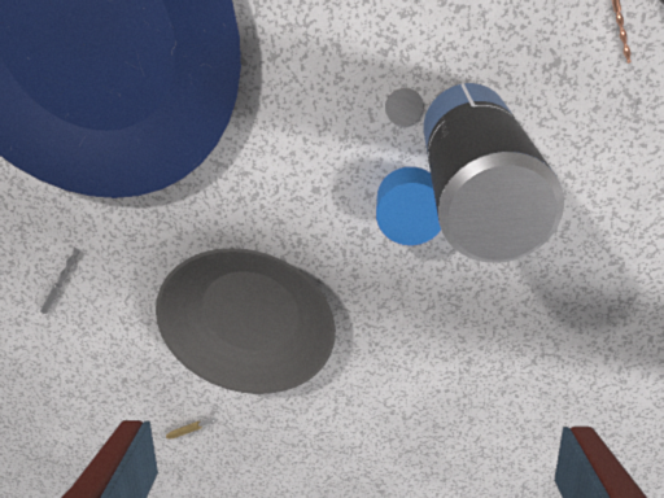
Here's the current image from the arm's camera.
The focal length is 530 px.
What translation of the gripper, in its own frame, lands the fingertips on the drill bit seen at (623,31)? Roughly is fine.
Right 15 centimetres, up 9 centimetres, forward 24 centimetres.
How far is the coin beyond where the jaws currently end, along the gripper axis? Roughly is fine.
26 centimetres.
from the fingertips, is the cylinder seen at (407,206) under 40 centimetres away
Yes.
Before grasping the plate seen at (116,90), what lateral and vertical alignment move is needed? Roughly is fine.
Left 16 centimetres, up 6 centimetres.
wrist view, how much up or down to line the jaws with the can seen at (488,177)? Roughly is fine.
Up 3 centimetres.
Please report the up or down distance, in the wrist camera image, between the gripper's pointing line and the coin. Roughly is fine.
Up 5 centimetres.
In this wrist-cam shot, is the plate seen at (245,320) on the left or the right side of the fingers?
Left.
